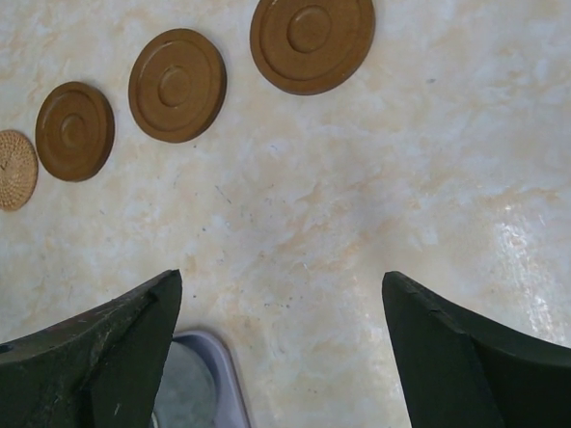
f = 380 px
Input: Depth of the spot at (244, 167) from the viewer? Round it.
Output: The spot at (244, 167) sits about 35 centimeters away.
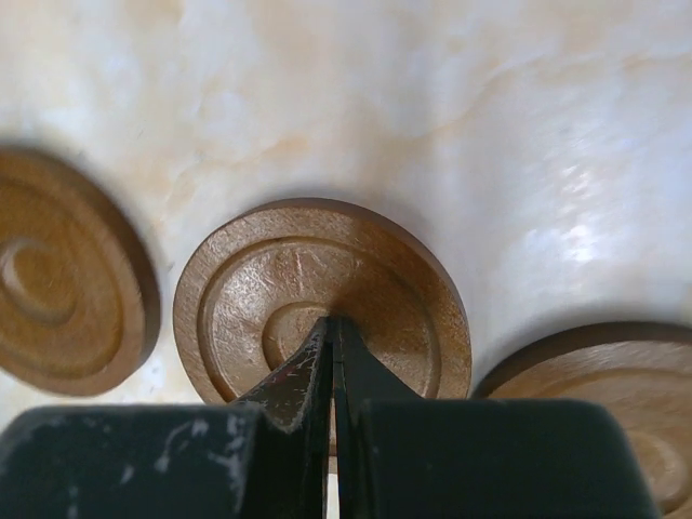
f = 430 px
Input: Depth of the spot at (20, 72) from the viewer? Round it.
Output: The spot at (20, 72) sits about 15 centimeters away.
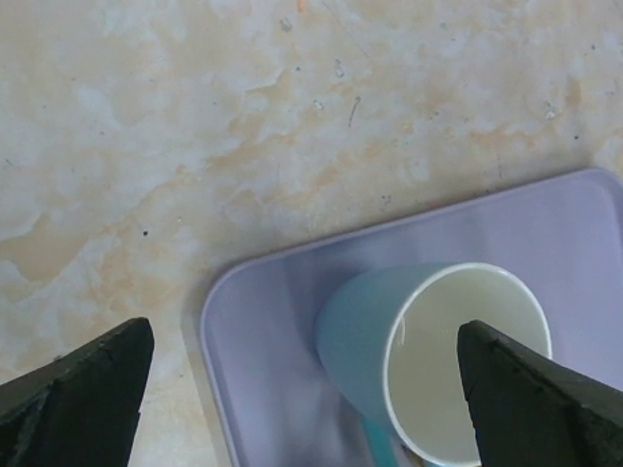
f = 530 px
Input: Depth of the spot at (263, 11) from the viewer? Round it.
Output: The spot at (263, 11) sits about 30 centimeters away.
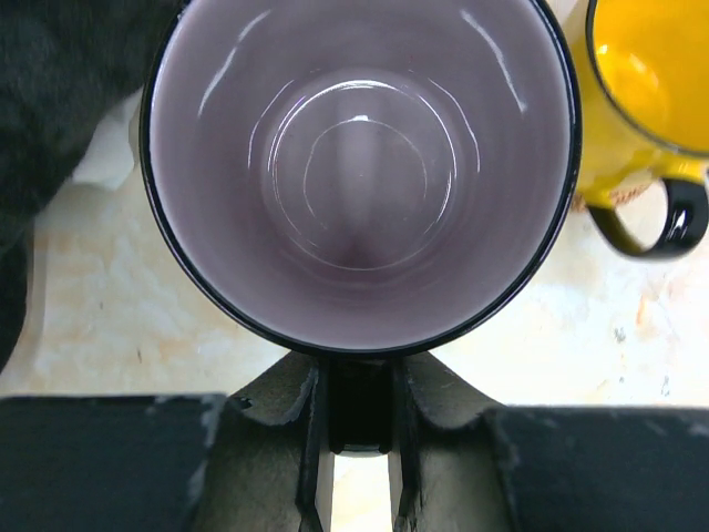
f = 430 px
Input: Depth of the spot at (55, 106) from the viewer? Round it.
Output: The spot at (55, 106) sits about 15 centimeters away.
